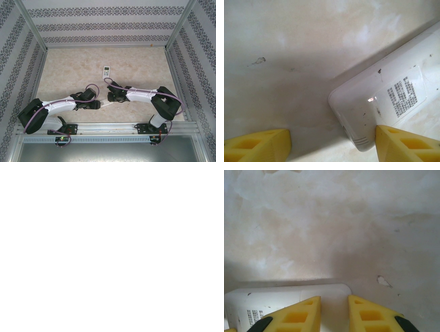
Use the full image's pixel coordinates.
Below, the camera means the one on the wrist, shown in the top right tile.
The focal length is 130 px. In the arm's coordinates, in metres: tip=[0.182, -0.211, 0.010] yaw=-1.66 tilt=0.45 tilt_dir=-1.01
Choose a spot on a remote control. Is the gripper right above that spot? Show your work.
Remote control: at (392, 87)
Where the gripper would land: (327, 126)
Gap right in the image ≈ 0.039 m
Gap up in the image ≈ 0.031 m
Image right, in the arm's axes = (cos(yaw), sin(yaw)) = (cos(-1.66), sin(-1.66)) = (-0.089, -0.996)
Image up, in the arm's axes = (-sin(yaw), cos(yaw)) = (0.996, -0.089)
Move = gap right × image right + gap up × image up = 0.039 × (-0.089, -0.996) + 0.031 × (0.996, -0.089) = (0.027, -0.042) m
New position = tip + move = (0.182, -0.211) + (0.027, -0.042) = (0.209, -0.253) m
Distance to move = √(0.027² + (-0.042)²) = 0.050 m
Lined up (within 0.02 m)? 0.050 ≥ 0.02, so no
